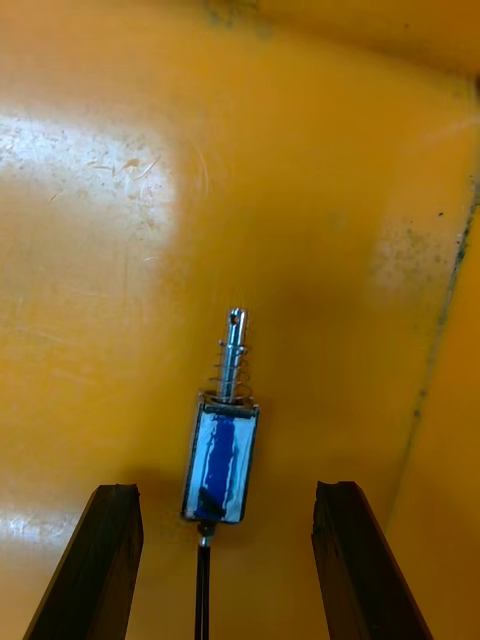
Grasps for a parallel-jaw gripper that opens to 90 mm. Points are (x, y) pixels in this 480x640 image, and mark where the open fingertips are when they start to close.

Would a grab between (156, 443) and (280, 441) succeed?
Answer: Yes

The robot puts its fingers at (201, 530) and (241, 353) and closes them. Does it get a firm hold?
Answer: Yes

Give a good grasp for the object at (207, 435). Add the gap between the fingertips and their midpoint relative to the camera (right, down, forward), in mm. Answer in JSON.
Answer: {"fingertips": [[148, 431], [286, 448]], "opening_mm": 39, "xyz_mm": [-3, 36, 109]}

